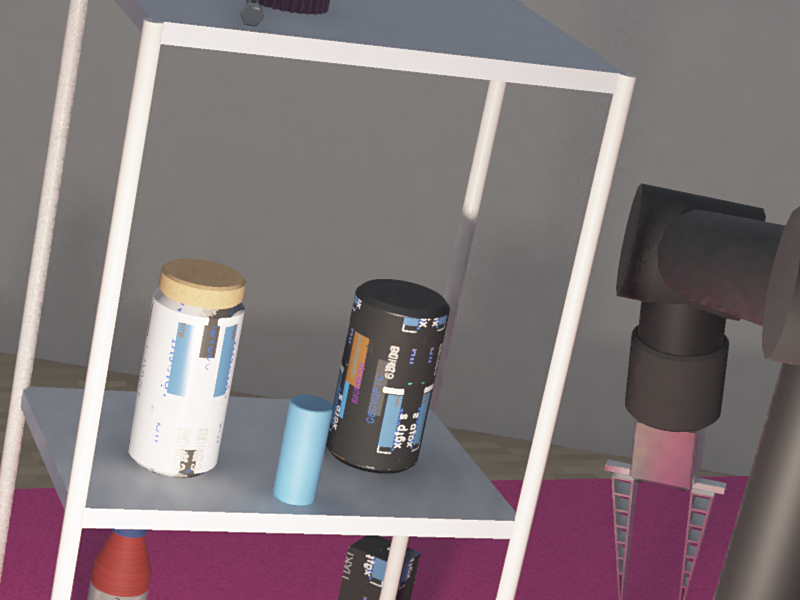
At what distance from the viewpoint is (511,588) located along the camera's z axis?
59.90 inches

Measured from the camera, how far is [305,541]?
218.4 cm

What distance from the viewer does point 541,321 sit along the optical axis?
4152mm

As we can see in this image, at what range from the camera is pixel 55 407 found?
1540 millimetres

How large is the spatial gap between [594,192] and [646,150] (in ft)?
8.68

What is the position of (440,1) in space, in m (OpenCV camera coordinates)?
(0.027, -0.203, 1.517)

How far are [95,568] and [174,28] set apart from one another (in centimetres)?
64.3

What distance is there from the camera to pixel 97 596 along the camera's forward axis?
1811mm

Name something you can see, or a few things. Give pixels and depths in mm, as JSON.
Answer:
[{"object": "bolt", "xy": [252, 13], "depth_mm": 1330}, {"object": "cylinder", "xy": [302, 450], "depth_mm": 1451}]

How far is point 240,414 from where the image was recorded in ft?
5.22

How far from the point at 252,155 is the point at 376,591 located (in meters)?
2.31

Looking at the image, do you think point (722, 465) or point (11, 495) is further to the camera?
point (722, 465)

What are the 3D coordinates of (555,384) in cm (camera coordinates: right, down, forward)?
(10.3, 5.6, 147.3)

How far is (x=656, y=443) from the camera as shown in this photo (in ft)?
5.63

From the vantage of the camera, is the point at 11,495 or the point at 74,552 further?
the point at 11,495

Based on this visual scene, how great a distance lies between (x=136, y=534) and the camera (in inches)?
70.83

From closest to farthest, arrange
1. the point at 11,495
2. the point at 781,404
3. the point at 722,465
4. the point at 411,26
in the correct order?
the point at 781,404 → the point at 411,26 → the point at 11,495 → the point at 722,465

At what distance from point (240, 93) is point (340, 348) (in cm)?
51.9
